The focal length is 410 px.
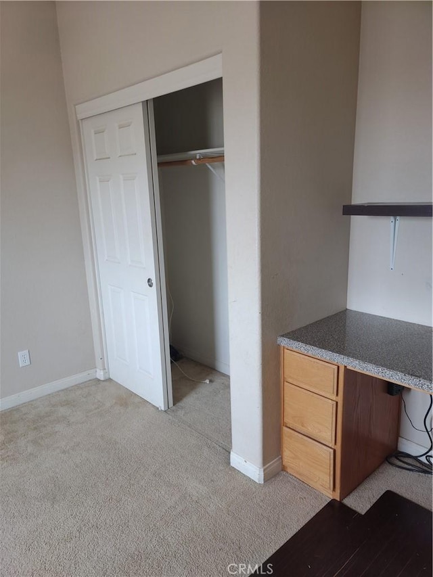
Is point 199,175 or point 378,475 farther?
point 199,175

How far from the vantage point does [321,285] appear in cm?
216

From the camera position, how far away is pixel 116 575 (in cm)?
161

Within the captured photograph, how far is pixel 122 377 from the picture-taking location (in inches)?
125

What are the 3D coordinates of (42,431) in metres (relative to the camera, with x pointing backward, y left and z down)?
(-2.62, 1.11, 0.91)

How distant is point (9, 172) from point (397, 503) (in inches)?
116

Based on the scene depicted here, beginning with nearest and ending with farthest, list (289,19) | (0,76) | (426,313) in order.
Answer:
(289,19)
(426,313)
(0,76)

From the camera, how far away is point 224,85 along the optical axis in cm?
178

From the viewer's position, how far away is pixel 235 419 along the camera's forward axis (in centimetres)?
214

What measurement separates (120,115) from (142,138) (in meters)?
0.25

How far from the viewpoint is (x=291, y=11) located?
5.62 ft

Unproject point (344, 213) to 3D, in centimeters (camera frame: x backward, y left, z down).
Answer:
(-198, -61, -36)

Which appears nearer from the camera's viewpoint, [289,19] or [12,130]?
[289,19]

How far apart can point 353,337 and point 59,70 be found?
2.62 meters

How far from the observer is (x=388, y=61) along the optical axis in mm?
1982

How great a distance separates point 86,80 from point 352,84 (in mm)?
1676

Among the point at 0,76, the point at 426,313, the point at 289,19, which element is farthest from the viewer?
the point at 0,76

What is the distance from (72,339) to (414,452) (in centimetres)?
243

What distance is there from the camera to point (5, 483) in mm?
2168

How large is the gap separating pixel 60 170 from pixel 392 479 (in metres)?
2.83

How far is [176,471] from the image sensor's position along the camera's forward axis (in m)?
2.19

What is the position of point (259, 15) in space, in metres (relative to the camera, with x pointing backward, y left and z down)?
(-1.59, -0.17, -1.06)
